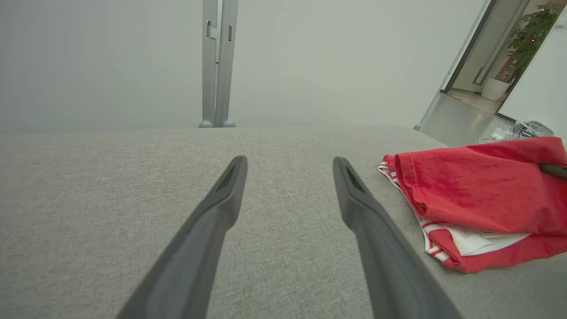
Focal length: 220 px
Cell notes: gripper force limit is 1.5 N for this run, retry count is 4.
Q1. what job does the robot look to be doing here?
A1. It looks like a cloth handling job, maybe folding, on a grey surface.

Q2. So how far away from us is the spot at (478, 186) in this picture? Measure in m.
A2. 0.253

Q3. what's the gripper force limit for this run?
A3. 1.5 N

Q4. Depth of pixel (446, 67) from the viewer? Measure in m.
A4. 0.932

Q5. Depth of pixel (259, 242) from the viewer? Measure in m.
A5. 0.186

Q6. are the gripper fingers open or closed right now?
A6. They're open, with a clear gap between the tips.

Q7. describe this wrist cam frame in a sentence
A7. Two dark gripper fingers point out over a grey fabric-like surface, with red and white cloth at the right, a pale panel behind and a potted plant in the far top right corner.

